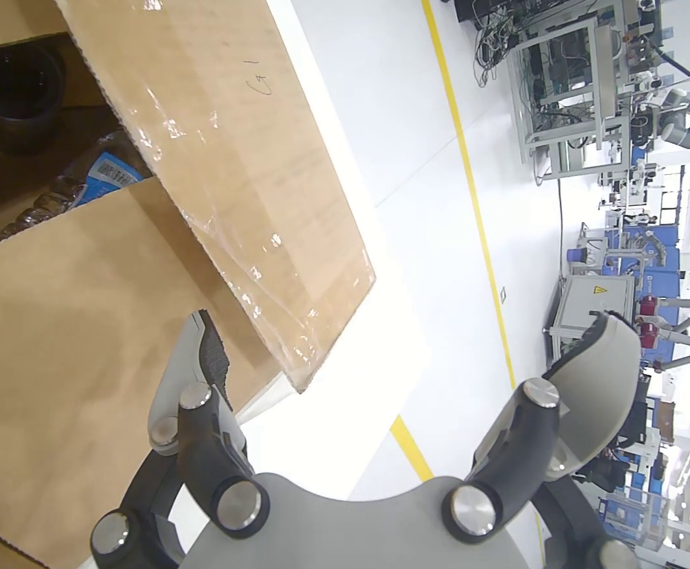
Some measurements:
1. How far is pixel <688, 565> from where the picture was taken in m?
4.006 m
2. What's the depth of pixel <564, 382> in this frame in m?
0.074 m
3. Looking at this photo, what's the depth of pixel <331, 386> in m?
0.453 m
